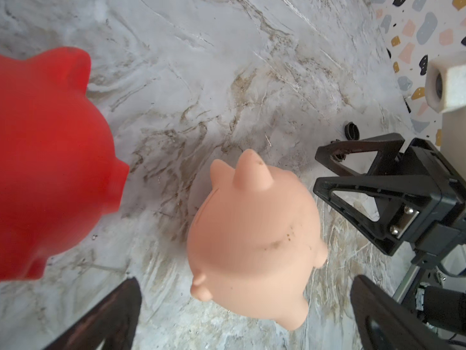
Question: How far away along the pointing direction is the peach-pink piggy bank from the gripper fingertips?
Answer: About 3.3 centimetres.

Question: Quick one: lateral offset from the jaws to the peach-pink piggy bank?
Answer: Roughly 0.5 centimetres right for the peach-pink piggy bank.

